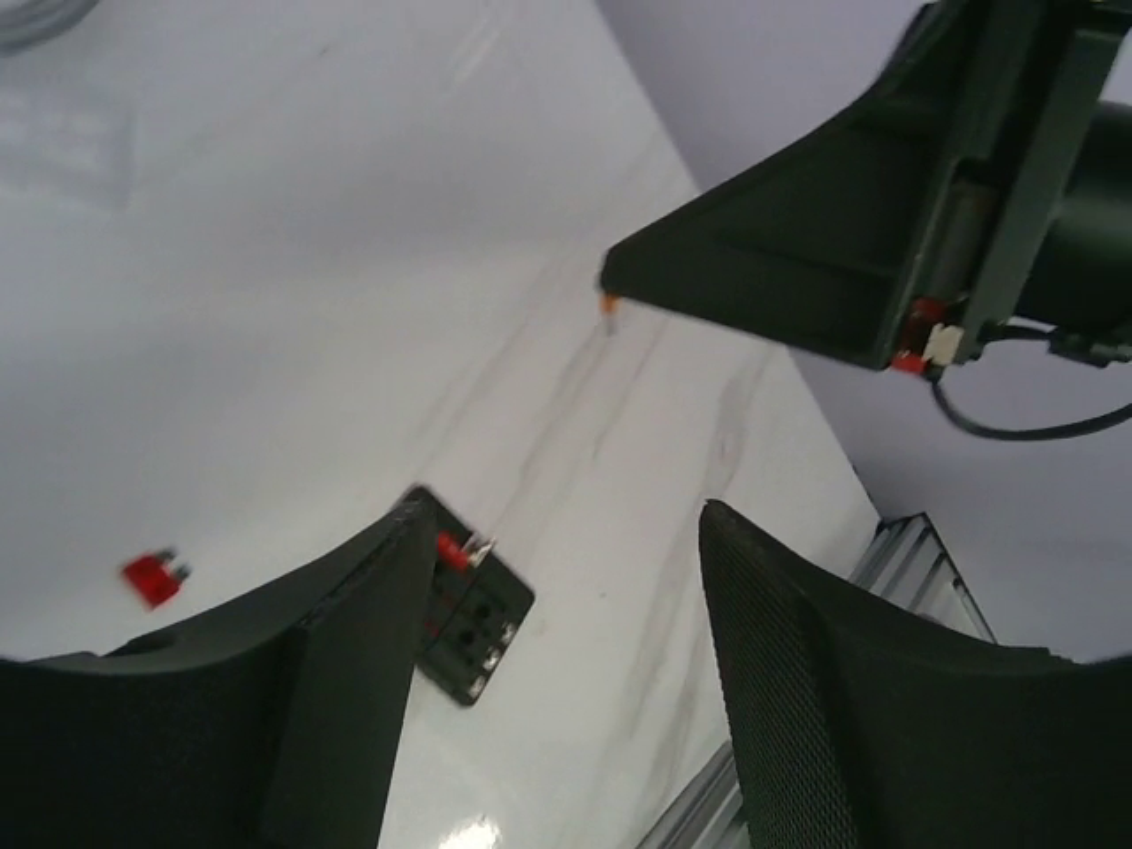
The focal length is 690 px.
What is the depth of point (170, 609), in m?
0.26
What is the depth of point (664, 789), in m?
0.37
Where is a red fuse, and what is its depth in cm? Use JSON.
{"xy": [151, 573], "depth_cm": 25.8}
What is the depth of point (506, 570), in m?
0.35
